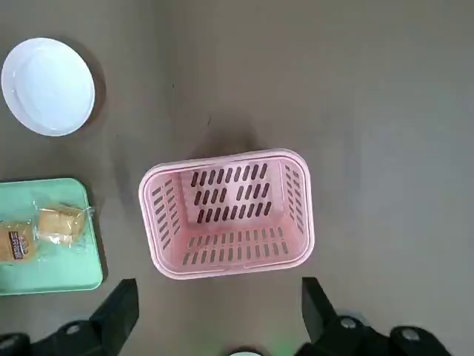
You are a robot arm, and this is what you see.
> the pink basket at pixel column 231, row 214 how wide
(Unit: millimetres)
about 274mm
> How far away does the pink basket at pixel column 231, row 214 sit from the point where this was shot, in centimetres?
about 62.5cm
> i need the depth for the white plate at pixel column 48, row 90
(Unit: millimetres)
about 576mm
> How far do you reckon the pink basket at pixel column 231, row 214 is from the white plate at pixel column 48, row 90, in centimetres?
about 45.2cm
